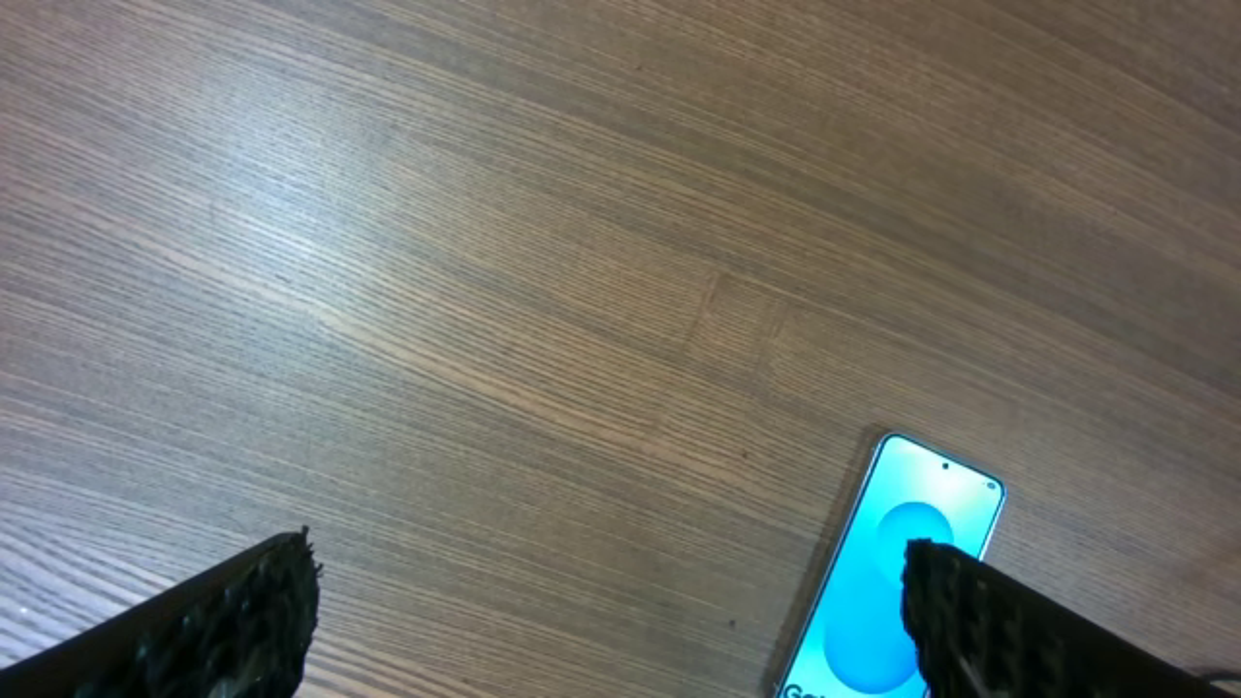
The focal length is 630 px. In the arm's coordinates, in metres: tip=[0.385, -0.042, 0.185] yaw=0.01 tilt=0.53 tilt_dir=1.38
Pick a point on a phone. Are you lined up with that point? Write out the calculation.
Phone: pixel (927, 497)
Going straight down, the gripper lands at: (569, 448)
Offset right in the image: about 0.175 m
Offset up in the image: about -0.024 m
Image right, in the arm's axes = (cos(yaw), sin(yaw)) = (cos(0.01), sin(0.01)) = (1.000, 0.010)
Image up, in the arm's axes = (-sin(yaw), cos(yaw)) = (-0.010, 1.000)
Move = offset right * image right + offset up * image up = 0.175 * (1.000, 0.010) + (-0.024) * (-0.010, 1.000) = (0.175, -0.022) m
New position = tip + move = (0.385, -0.042) + (0.175, -0.022) = (0.560, -0.064) m
Distance to move = sqrt(0.175^2 + (-0.022)^2) = 0.176 m
Lined up (within 0.02 m)? 0.176 >= 0.02, so no
